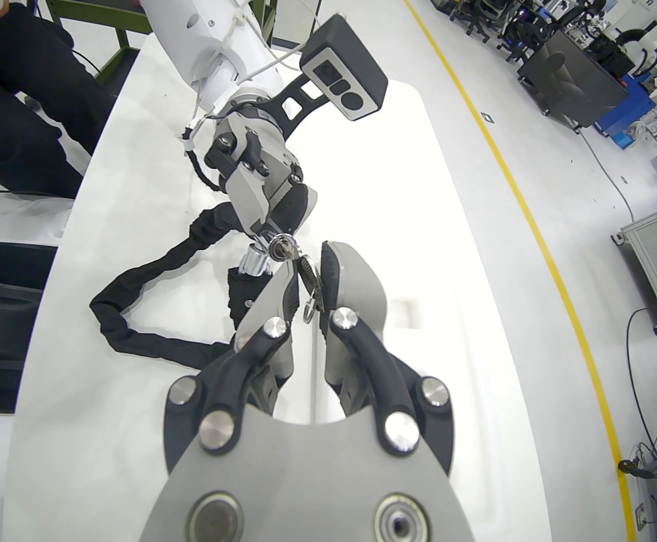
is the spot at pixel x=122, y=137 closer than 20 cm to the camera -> nope
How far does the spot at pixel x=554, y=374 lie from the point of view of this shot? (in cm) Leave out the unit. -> 117.0
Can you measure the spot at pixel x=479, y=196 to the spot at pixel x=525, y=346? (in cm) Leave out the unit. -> 94.8
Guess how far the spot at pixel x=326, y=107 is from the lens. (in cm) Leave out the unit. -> 47.9
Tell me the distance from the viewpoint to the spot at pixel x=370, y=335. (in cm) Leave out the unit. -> 8.0
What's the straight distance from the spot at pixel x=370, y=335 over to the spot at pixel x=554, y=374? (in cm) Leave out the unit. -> 171.1
